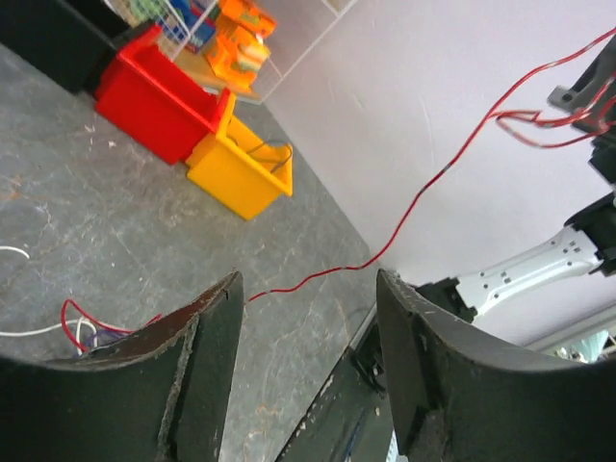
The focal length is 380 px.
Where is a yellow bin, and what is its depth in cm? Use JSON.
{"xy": [244, 172], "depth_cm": 46.1}
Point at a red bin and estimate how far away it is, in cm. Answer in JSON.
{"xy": [150, 100], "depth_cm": 40.1}
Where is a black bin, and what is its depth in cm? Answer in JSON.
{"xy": [69, 38], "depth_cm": 36.1}
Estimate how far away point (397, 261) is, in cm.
86.2
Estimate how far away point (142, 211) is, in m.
0.38
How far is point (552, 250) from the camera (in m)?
0.52
